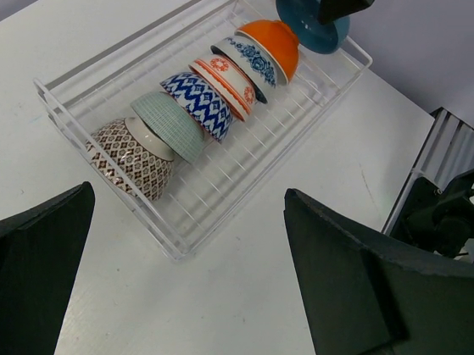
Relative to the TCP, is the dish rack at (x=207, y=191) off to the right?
yes
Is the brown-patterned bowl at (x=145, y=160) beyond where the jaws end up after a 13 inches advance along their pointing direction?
no
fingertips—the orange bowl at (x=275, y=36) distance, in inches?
approximately 15.3 inches
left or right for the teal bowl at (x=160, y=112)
left
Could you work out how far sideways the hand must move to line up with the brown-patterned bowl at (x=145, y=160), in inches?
left: 2.3 inches
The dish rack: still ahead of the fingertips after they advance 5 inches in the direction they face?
yes
